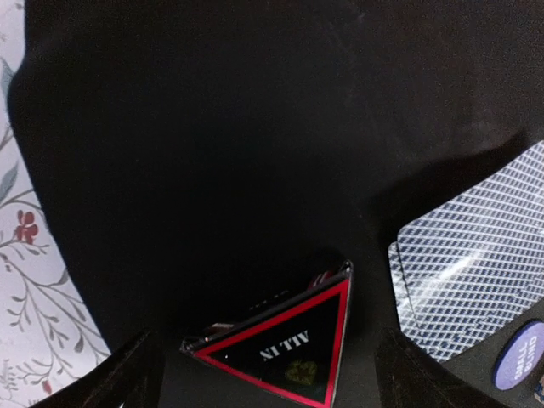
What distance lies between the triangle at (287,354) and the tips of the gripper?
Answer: 0.7 cm
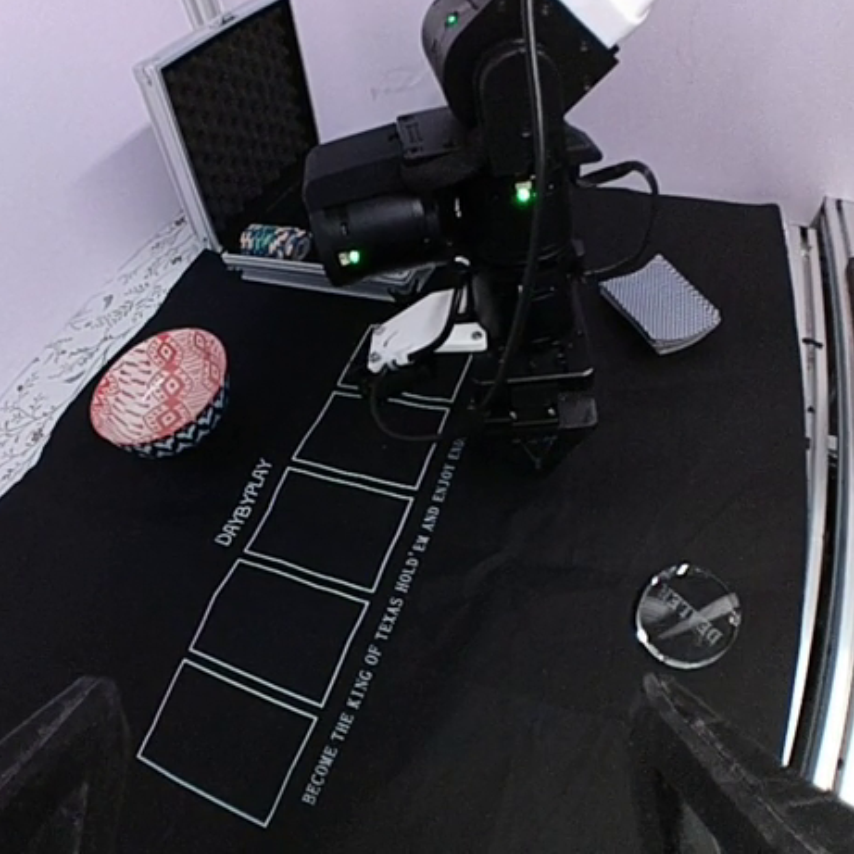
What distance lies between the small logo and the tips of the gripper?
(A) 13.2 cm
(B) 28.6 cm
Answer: B
